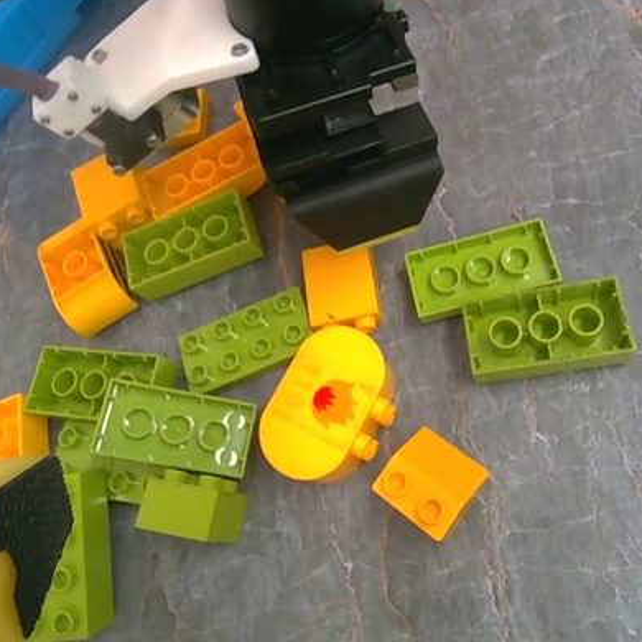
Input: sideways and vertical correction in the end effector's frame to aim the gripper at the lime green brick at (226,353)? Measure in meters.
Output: Move 0.070 m left and 0.100 m down.
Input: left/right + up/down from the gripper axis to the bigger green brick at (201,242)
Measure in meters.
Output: Shift 0.087 m left and 0.063 m down.
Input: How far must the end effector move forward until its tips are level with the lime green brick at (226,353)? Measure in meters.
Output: 0.176 m.
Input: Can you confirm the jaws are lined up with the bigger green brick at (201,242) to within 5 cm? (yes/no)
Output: no
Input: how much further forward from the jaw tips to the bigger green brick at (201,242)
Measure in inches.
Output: Approx. 8.5 in.
